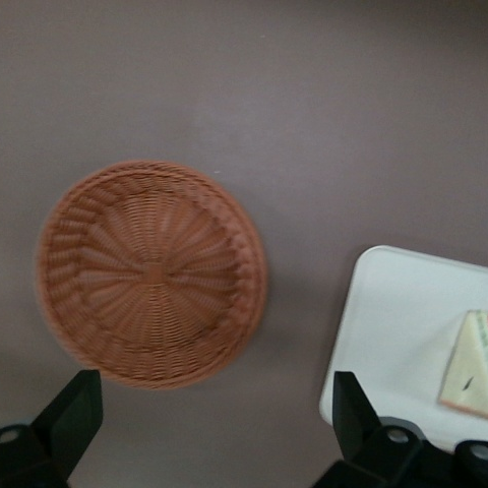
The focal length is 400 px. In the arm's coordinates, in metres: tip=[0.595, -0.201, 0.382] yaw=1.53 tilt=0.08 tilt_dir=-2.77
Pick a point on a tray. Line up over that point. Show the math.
Tray: pixel (410, 316)
Going straight down, the gripper lands at: (246, 265)
Offset right in the picture ≈ 0.223 m
Offset up in the picture ≈ -0.079 m
Picture right, in the arm's axes = (cos(yaw), sin(yaw)) = (cos(1.53), sin(1.53)) = (0.041, 0.999)
Picture up, in the arm's axes = (-sin(yaw), cos(yaw)) = (-0.999, 0.041)
Move = offset right * picture right + offset up * picture up = 0.223 * (0.041, 0.999) + (-0.079) * (-0.999, 0.041) = (0.088, 0.220) m
New position = tip + move = (0.595, -0.201) + (0.088, 0.220) = (0.683, 0.019) m
Distance to move = sqrt(0.088^2 + 0.220^2) = 0.237 m
Lined up before the move (within 0.02 m)? 0.237 >= 0.02, so no
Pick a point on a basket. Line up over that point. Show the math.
Basket: pixel (150, 273)
Going straight down, the gripper lands at: (246, 265)
Offset right in the picture ≈ -0.130 m
Offset up in the picture ≈ -0.015 m
Picture right, in the arm's axes = (cos(yaw), sin(yaw)) = (cos(1.53), sin(1.53)) = (0.041, 0.999)
Picture up, in the arm's axes = (-sin(yaw), cos(yaw)) = (-0.999, 0.041)
Move = offset right * picture right + offset up * picture up = -0.130 * (0.041, 0.999) + (-0.015) * (-0.999, 0.041) = (0.010, -0.130) m
New position = tip + move = (0.595, -0.201) + (0.010, -0.130) = (0.605, -0.331) m
Distance to move = sqrt(0.010^2 + (-0.130)^2) = 0.130 m
Lined up before the move (within 0.02 m)? 0.130 >= 0.02, so no
